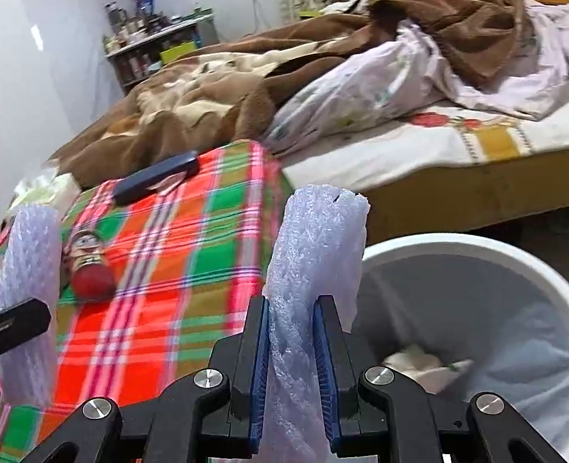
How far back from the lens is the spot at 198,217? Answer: 432 millimeters
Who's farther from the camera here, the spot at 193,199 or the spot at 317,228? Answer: the spot at 193,199
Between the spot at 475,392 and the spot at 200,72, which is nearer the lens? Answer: the spot at 475,392
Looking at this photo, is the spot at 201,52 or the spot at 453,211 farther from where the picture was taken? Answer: the spot at 201,52
